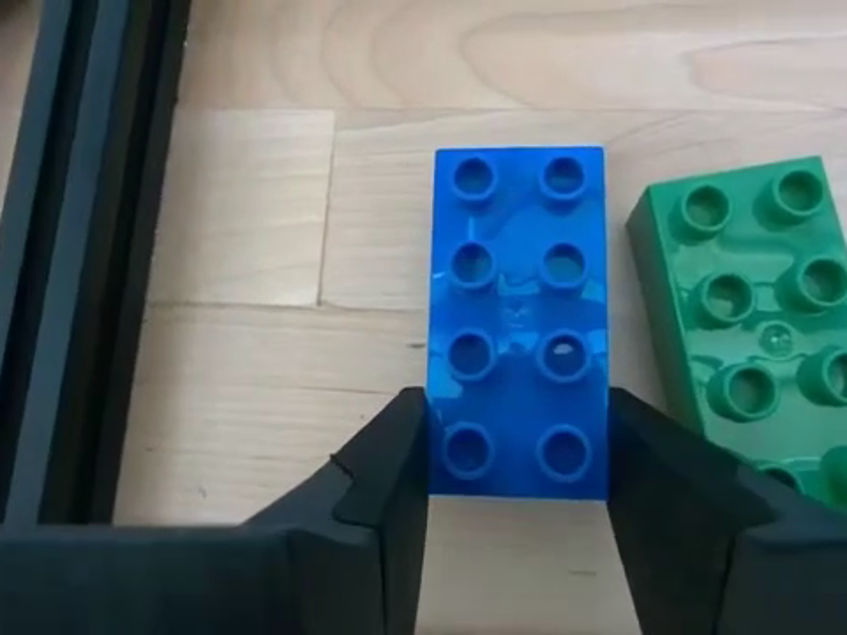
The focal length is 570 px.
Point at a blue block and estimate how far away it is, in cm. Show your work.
Location: (519, 263)
Edges: (517, 149), (517, 496)
Apparent size = 496 − 149 = 347 px
Physical size ≈ 6.2 cm
Depth = focal length × physical size ÷ apparent size = 570 × 6.2 ÷ 347 = 10.2 cm
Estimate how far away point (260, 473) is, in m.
0.121
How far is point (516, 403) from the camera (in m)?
0.097
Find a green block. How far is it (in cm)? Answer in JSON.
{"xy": [775, 387], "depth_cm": 9.8}
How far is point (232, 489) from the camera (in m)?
0.120
